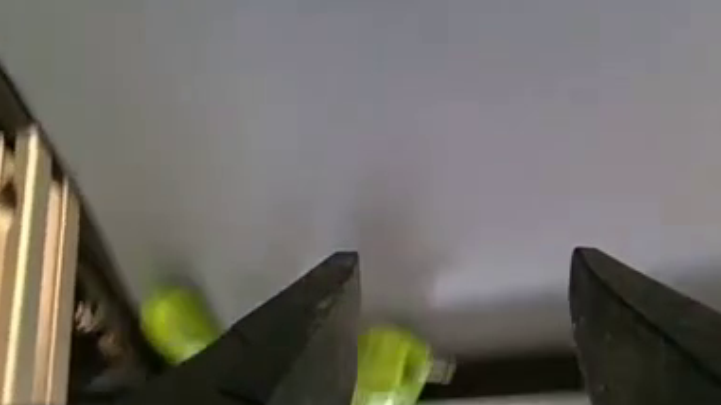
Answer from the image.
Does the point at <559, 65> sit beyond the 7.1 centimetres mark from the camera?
Yes.

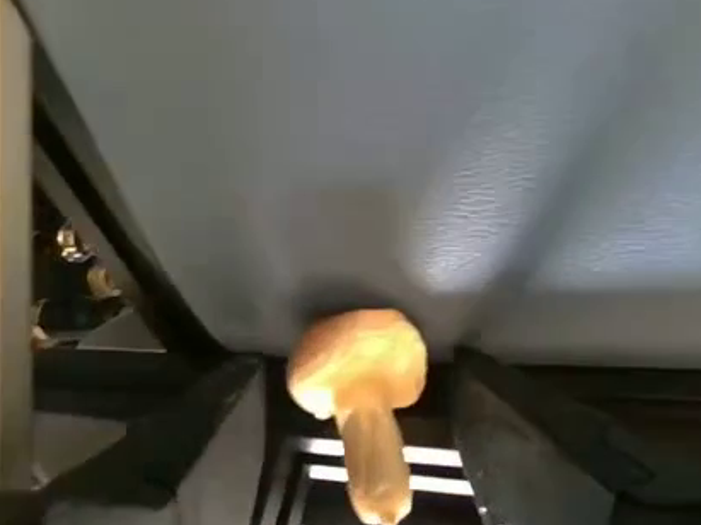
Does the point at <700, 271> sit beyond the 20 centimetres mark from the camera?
No.

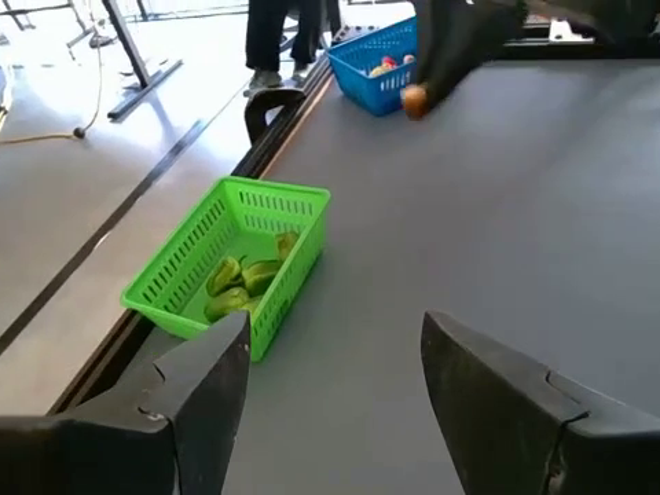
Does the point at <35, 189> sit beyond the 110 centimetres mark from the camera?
Yes.

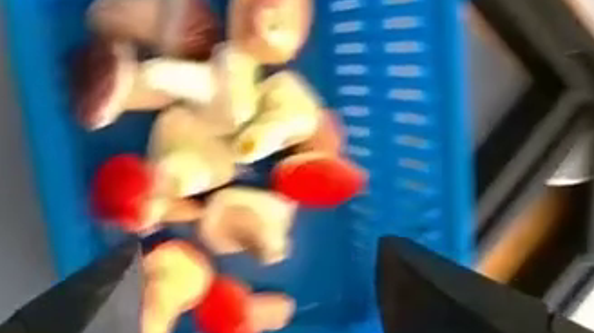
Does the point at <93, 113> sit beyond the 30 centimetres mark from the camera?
No.

